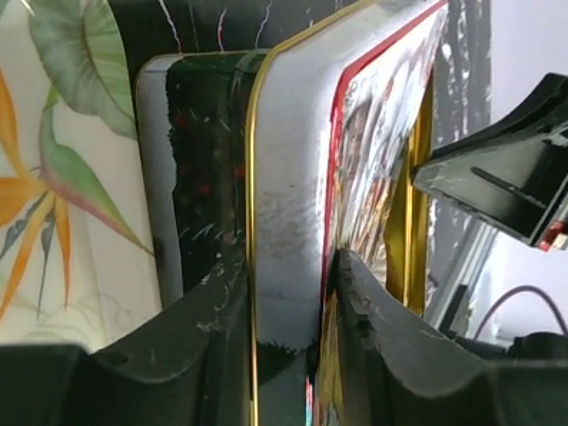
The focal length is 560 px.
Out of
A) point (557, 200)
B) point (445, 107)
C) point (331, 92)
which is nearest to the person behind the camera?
point (331, 92)

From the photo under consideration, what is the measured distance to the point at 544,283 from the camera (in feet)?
2.75

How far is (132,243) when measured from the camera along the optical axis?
18.2cm

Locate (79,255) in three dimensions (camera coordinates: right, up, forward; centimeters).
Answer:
(-6.5, -1.3, 17.9)

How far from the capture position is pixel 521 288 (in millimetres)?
862

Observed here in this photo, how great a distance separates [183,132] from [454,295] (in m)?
0.52

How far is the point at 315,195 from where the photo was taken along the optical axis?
0.11m

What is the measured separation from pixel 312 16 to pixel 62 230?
180 mm

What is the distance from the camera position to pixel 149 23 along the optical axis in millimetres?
195

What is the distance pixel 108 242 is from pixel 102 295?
0.02 metres

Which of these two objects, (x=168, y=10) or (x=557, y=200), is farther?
(x=557, y=200)

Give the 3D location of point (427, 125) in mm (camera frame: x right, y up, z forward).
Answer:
(81, 50, 312)

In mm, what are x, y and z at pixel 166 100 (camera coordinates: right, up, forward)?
(-39, 37, 184)

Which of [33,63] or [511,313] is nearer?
[33,63]

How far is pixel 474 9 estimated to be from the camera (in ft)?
1.85

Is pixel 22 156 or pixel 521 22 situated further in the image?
pixel 521 22

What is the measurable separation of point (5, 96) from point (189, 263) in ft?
0.27

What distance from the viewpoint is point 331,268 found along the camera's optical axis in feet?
0.43

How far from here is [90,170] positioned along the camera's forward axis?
173 millimetres

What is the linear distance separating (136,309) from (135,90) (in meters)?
0.07

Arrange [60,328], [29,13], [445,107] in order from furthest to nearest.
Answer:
[445,107] > [60,328] > [29,13]

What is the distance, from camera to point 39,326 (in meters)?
0.17

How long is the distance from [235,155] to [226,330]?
97 millimetres
